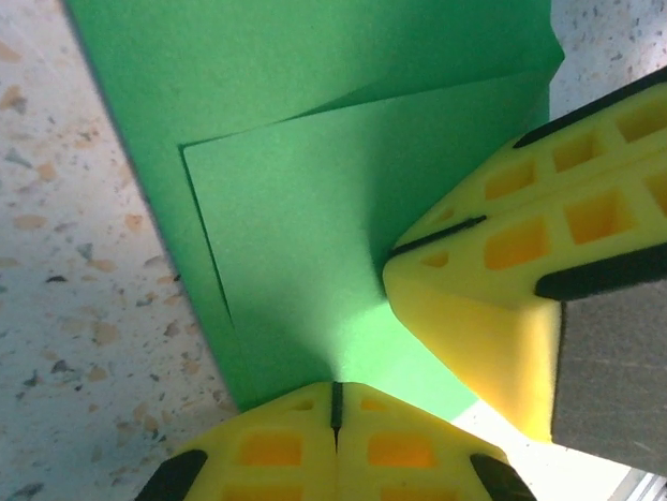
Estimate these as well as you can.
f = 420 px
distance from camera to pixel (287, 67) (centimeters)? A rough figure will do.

~7cm

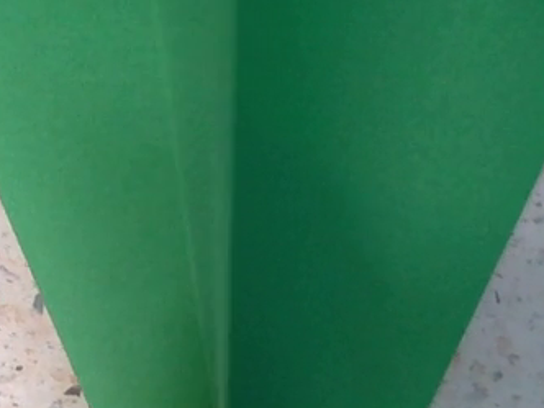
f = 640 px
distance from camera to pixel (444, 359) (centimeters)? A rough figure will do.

~11cm

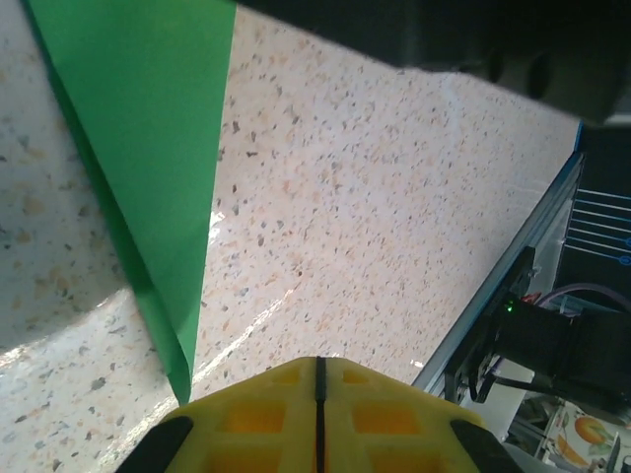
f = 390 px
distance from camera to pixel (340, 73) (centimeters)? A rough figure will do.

~14cm

